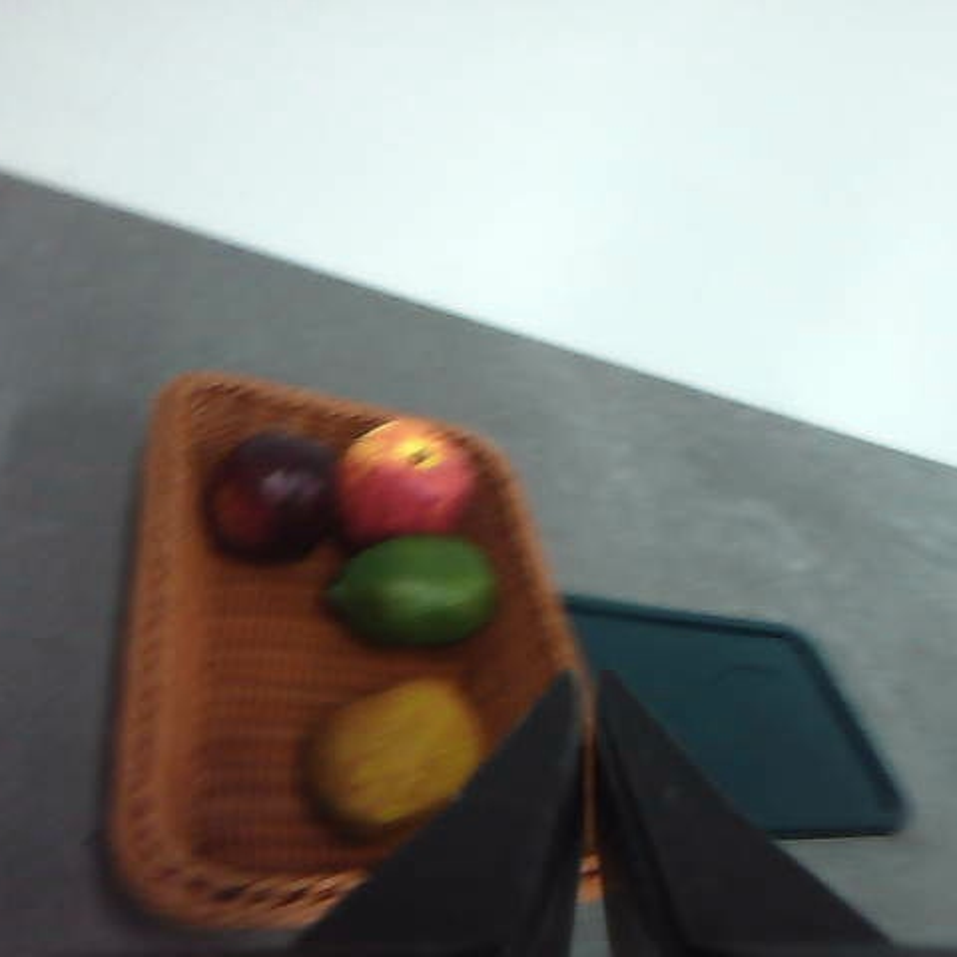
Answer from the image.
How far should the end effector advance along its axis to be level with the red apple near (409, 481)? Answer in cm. roughly 33.0 centimetres
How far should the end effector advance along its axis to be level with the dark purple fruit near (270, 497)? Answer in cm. roughly 29.7 centimetres
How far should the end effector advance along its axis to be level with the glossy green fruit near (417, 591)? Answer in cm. roughly 28.3 centimetres
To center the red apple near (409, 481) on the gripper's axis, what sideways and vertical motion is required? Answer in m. 0.094 metres left / 0.093 metres down
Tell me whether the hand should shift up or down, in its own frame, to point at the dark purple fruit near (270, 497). down
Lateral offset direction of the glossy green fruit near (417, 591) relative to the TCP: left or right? left
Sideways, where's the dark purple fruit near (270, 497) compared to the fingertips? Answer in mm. 153 millimetres left
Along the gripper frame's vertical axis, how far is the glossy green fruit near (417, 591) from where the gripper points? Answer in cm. 13.1 centimetres down
